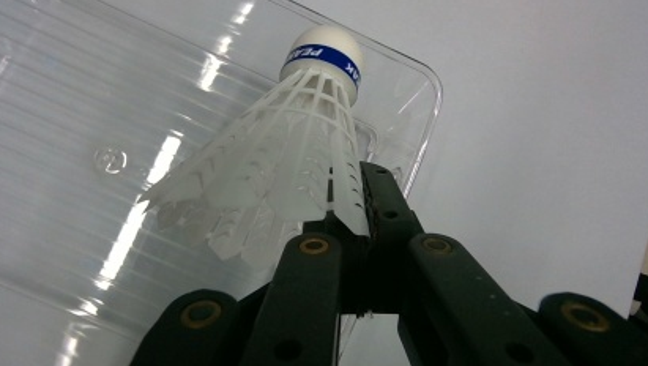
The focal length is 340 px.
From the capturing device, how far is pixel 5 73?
0.579 feet

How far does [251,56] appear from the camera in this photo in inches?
7.69

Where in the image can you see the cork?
[325,57]

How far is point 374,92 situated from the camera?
0.202 m

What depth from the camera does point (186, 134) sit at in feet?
0.611

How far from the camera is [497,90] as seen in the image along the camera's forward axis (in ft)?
0.696

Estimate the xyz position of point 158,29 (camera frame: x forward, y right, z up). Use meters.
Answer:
(0.190, -0.093, 0.086)

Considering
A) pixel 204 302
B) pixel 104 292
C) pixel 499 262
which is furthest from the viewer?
pixel 499 262

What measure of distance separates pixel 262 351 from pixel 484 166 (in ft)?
0.632

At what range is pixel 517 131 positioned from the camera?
211mm

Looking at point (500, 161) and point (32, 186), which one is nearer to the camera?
point (32, 186)

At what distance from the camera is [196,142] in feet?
0.612

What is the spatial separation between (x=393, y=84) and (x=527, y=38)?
0.097 m

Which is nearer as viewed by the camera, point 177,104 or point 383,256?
point 383,256

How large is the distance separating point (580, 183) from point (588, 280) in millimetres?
59

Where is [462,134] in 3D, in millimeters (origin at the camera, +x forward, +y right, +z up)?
(206, 84, 29)

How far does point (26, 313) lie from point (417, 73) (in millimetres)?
244

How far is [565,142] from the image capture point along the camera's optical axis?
0.704 feet
